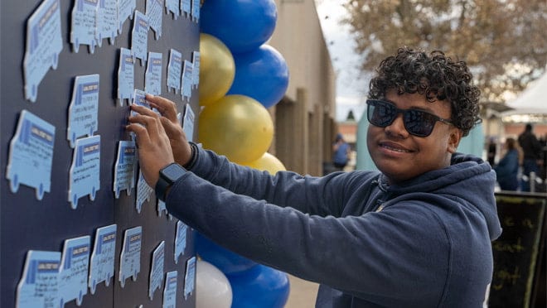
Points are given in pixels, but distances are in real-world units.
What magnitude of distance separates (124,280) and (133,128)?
47 cm

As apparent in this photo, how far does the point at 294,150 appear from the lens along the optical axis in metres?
13.5

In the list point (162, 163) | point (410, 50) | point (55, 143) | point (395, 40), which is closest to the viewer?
point (55, 143)

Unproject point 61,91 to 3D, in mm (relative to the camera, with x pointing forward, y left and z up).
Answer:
(1619, 489, 144)

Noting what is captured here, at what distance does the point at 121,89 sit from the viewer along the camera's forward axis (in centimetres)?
201

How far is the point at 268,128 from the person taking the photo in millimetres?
3713

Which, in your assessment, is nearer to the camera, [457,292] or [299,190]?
[457,292]

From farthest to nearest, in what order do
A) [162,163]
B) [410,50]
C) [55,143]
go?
[410,50], [162,163], [55,143]

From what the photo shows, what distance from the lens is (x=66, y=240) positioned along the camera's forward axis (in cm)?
170

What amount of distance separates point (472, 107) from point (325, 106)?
2505 centimetres

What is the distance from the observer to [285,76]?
400 cm

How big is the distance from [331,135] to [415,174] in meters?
30.0

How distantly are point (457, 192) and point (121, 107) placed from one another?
104 cm

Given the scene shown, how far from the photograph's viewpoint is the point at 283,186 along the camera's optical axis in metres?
2.77

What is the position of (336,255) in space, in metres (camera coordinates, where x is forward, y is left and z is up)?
(1.94, -0.18, -0.28)

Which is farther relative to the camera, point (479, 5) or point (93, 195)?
point (479, 5)

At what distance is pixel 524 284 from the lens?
540 centimetres

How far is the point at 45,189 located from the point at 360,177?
4.55 ft

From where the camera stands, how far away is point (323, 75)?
2553 cm

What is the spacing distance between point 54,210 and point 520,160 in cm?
1605

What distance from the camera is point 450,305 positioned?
2.07 meters

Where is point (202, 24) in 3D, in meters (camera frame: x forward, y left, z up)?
(3.45, 0.35, 0.64)

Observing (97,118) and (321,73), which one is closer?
(97,118)
